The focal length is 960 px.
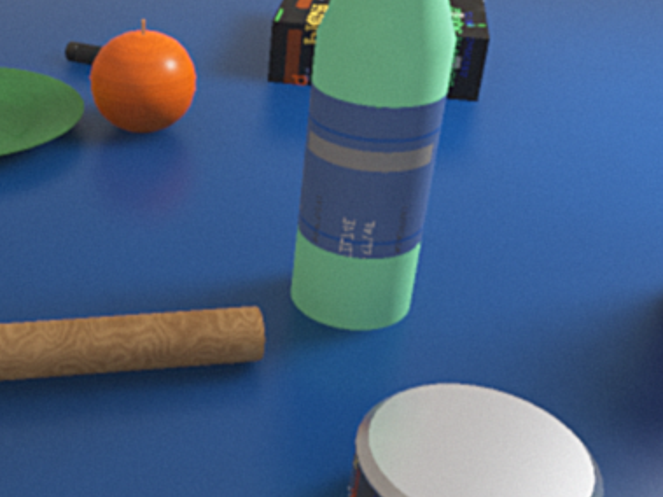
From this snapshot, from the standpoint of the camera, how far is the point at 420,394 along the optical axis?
38.1 centimetres

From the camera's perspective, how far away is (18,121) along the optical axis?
2.157 feet

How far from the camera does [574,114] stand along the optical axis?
767 mm

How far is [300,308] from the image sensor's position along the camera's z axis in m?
0.489

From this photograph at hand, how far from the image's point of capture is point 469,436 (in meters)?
0.362

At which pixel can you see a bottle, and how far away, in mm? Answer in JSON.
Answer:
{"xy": [378, 97], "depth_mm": 421}

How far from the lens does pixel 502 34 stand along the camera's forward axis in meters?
0.941

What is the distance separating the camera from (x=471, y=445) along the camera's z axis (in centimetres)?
35.8
